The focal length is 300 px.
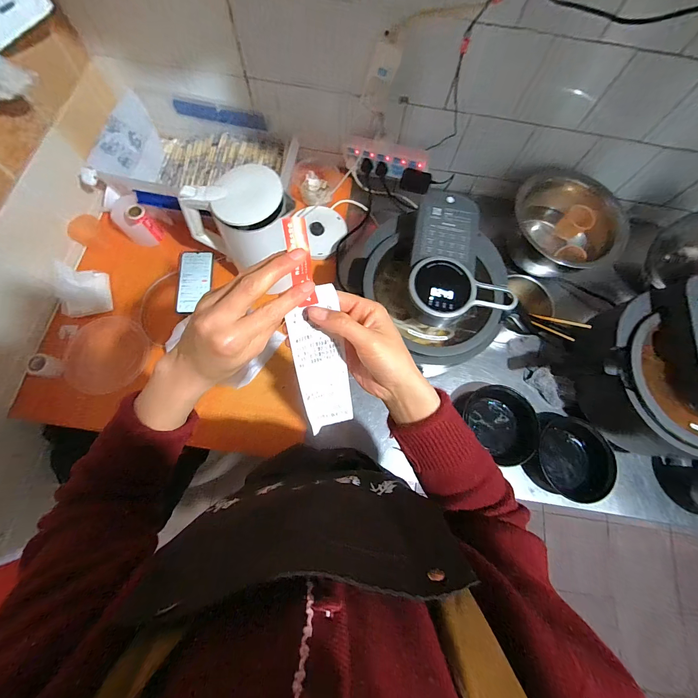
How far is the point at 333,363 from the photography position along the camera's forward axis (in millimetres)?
319

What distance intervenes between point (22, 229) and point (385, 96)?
79.8cm

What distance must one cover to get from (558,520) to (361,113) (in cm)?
181.5

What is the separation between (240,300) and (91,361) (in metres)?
0.665

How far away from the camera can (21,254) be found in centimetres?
61.1

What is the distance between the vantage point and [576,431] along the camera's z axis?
2.314 feet

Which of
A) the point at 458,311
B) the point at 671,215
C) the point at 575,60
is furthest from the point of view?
the point at 671,215

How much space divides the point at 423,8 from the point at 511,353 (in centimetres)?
72.1

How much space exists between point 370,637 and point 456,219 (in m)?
0.621

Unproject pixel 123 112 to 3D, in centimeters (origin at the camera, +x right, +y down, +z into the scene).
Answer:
(-53.4, -56.0, 72.2)

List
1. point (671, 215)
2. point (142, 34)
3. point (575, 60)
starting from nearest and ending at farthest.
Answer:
point (575, 60)
point (142, 34)
point (671, 215)

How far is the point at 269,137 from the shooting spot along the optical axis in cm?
81.1

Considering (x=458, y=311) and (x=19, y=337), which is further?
(x=19, y=337)

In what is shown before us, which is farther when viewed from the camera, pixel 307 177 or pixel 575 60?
pixel 307 177

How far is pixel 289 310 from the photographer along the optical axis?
269 mm

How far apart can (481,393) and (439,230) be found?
383 mm

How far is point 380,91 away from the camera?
2.167 feet

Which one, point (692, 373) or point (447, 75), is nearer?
point (692, 373)

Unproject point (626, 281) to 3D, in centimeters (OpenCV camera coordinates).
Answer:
(78.7, -19.1, 86.4)

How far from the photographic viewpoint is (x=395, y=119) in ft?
2.409

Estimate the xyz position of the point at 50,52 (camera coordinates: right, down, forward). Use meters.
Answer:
(-0.608, -0.604, 0.620)

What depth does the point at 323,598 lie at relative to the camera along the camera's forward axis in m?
0.184

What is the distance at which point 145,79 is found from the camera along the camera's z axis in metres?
0.749
